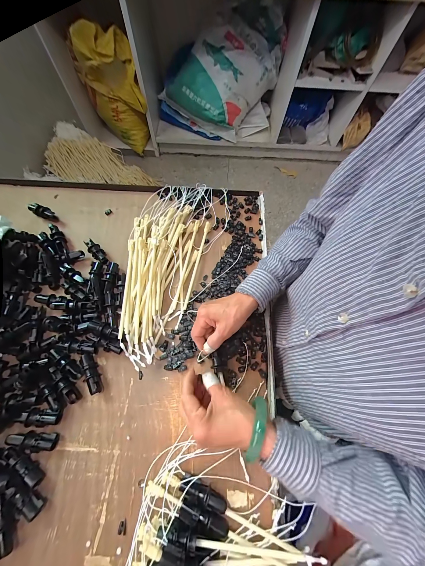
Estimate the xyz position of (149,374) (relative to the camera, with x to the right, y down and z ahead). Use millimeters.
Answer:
(-107, 156, 356)

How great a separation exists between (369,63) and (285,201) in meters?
0.70

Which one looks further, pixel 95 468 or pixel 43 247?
pixel 43 247

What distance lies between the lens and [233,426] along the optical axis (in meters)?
0.24

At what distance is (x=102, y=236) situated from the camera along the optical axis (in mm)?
451

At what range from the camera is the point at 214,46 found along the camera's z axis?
104.3cm

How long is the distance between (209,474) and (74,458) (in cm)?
20.4

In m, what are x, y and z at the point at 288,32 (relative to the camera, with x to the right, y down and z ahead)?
(0.387, -1.273, 1.058)

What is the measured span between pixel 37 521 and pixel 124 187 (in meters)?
0.59

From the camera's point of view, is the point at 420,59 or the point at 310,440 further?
the point at 420,59

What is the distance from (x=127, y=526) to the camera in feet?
0.93

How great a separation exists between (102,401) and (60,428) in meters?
0.07

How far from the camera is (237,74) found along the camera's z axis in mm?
1095

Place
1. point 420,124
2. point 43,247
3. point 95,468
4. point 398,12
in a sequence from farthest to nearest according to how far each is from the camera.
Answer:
1. point 398,12
2. point 43,247
3. point 95,468
4. point 420,124

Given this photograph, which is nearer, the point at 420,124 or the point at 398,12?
the point at 420,124

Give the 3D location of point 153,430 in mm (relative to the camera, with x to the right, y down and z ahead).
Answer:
(-92, 232, 326)

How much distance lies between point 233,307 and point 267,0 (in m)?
1.45

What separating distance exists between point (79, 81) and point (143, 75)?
0.38 meters

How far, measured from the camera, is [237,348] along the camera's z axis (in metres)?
0.37

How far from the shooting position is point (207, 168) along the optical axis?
1.42 meters

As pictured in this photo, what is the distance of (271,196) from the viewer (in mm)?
1366

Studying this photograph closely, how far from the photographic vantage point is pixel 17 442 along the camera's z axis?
0.992ft

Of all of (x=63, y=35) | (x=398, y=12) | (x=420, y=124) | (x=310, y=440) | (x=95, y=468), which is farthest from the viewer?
(x=63, y=35)
